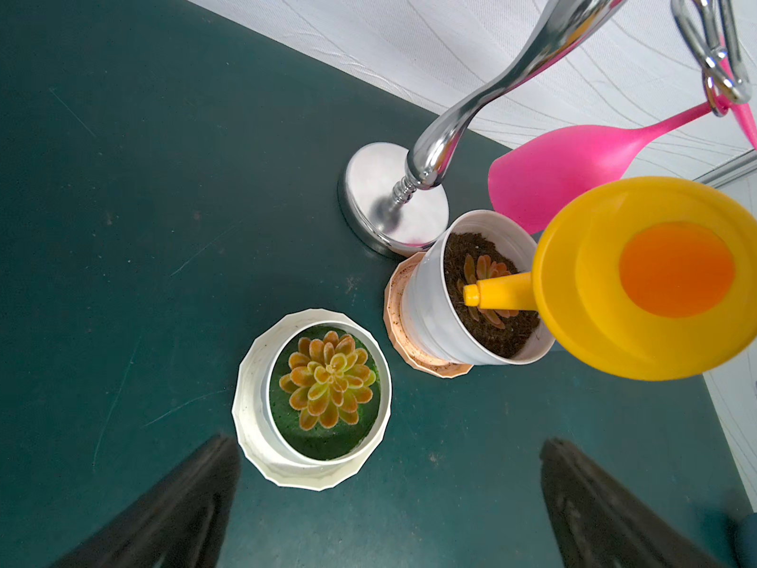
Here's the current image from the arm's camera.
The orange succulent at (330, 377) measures 2.3in across.
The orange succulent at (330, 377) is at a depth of 8.4in.
